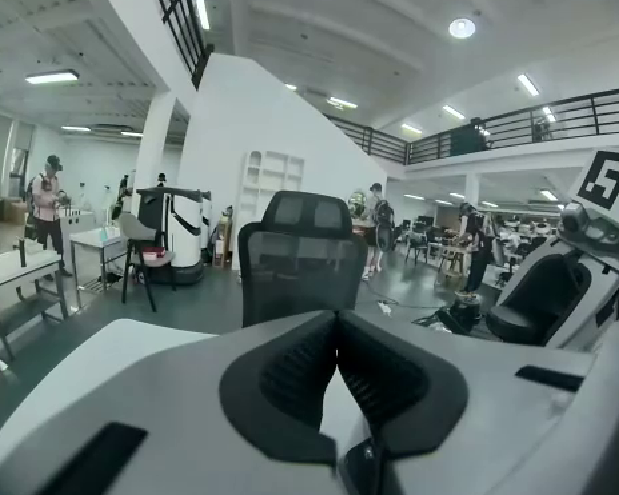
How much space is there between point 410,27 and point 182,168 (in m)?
6.704

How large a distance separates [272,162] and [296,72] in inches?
217.60

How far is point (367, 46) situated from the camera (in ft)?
13.543

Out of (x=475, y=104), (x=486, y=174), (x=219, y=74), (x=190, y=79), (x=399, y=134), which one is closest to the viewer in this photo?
(x=190, y=79)

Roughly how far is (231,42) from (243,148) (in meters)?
4.125

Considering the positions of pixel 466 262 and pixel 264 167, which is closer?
pixel 264 167

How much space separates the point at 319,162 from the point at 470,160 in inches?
146.61

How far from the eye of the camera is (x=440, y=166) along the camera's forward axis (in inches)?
184.45

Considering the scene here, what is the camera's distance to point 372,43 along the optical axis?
3.979 m

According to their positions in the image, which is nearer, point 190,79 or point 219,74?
point 190,79

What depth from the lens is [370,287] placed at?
3.263 meters

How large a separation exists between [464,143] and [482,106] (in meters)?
3.322

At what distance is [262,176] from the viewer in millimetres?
3268

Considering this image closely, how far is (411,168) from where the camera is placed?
5.867 meters

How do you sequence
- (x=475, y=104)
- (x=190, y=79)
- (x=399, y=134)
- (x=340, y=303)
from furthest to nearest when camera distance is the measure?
(x=399, y=134) > (x=475, y=104) > (x=190, y=79) > (x=340, y=303)

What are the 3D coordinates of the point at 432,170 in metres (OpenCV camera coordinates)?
(3.655, -2.214, 5.016)

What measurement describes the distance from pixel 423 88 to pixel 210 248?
8.243 m

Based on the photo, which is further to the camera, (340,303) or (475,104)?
(475,104)

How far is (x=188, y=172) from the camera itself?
3.137m

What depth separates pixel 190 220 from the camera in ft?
7.354

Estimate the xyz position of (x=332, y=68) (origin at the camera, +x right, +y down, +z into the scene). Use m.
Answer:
(0.670, -6.223, 5.369)

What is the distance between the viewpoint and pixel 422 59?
4010mm

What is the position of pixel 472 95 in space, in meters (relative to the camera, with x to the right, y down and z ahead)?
(5.663, -5.128, 4.406)
